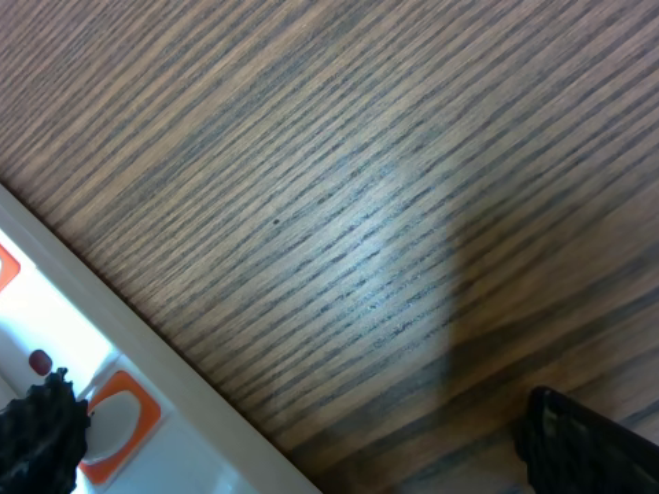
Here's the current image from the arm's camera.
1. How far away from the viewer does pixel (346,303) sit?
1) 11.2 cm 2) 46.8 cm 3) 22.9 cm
1) 11.2 cm
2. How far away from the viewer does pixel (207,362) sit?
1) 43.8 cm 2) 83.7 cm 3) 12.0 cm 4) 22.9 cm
3) 12.0 cm
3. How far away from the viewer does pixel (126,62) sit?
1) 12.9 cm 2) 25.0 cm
1) 12.9 cm
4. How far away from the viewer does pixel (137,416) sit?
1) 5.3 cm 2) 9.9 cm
2) 9.9 cm
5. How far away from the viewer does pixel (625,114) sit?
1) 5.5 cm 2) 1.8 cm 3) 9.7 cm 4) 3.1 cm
3) 9.7 cm
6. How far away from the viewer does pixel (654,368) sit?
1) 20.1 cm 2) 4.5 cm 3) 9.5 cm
3) 9.5 cm
